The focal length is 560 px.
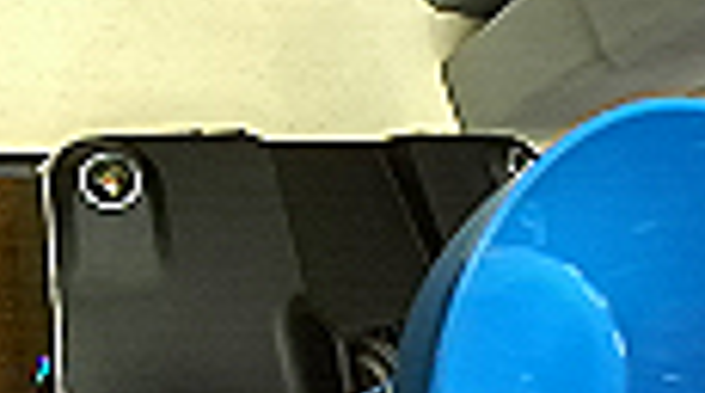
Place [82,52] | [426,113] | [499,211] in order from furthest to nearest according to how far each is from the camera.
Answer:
[426,113]
[82,52]
[499,211]

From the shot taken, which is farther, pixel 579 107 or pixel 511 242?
pixel 579 107

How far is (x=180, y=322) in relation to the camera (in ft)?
1.567

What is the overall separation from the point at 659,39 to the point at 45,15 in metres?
0.930

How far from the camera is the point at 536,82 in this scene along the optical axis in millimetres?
988

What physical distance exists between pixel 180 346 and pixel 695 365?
0.382m

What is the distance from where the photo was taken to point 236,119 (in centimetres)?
91.0

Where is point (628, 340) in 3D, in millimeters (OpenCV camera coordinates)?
(100, 53, 213)

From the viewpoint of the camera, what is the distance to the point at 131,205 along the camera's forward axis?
0.500 m

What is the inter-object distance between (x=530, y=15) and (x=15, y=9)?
83.3cm

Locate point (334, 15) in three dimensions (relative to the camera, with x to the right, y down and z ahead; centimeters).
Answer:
(-3.6, -34.0, 104.1)

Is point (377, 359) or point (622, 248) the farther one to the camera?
point (377, 359)

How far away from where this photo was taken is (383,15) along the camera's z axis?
1102mm

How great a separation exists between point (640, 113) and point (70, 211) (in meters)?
0.449

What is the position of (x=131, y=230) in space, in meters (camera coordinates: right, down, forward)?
(-0.201, 0.031, 0.492)

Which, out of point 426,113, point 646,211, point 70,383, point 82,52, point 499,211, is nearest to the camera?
point 499,211

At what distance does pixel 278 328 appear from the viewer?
1.672ft

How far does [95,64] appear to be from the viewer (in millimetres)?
831

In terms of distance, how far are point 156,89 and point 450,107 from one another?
1.848 feet

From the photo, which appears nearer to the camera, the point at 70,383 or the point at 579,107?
the point at 70,383

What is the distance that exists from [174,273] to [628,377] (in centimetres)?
38.4

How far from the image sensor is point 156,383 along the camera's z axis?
450 millimetres

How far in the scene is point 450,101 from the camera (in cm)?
112.2
